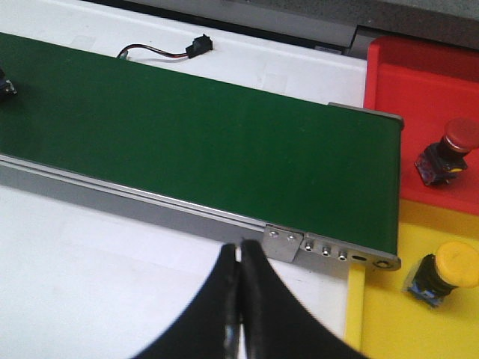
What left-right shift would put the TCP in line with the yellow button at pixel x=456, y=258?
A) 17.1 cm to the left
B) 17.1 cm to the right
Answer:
B)
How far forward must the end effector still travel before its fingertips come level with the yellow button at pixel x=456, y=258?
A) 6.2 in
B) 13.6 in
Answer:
A)
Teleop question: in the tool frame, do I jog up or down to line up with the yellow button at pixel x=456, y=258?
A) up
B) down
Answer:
B)
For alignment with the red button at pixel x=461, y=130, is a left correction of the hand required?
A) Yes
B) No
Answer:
B)
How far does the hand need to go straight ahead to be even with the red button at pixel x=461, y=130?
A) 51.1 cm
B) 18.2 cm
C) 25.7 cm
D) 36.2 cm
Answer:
C)
